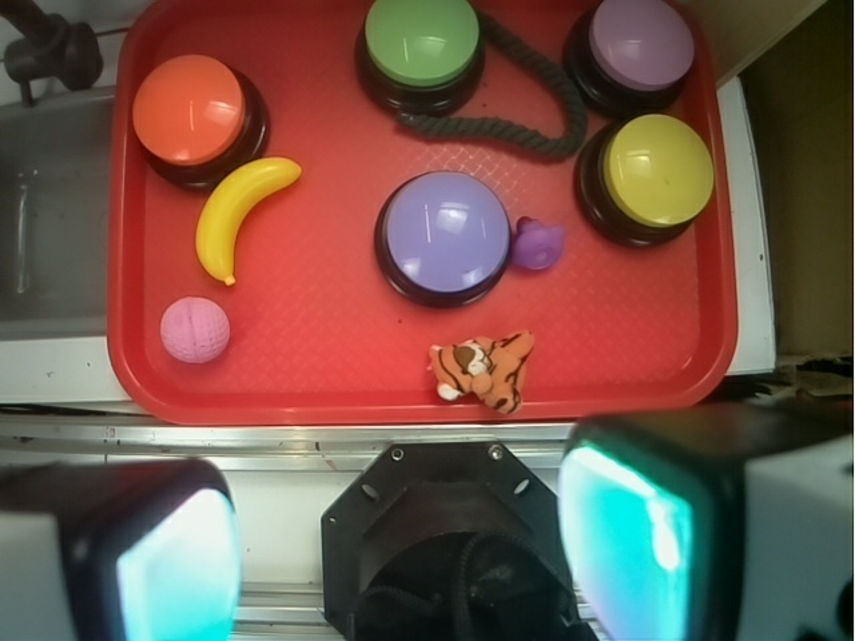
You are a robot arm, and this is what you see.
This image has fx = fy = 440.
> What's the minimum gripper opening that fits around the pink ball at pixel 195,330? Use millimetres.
about 39 millimetres
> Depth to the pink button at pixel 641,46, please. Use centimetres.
about 27.9 centimetres
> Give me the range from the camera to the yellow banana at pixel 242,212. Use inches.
about 11.0 inches
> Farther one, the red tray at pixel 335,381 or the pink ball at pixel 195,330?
the red tray
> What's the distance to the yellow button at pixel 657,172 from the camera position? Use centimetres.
about 27.5 centimetres
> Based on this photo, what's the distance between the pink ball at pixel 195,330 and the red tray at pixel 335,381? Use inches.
about 3.6 inches
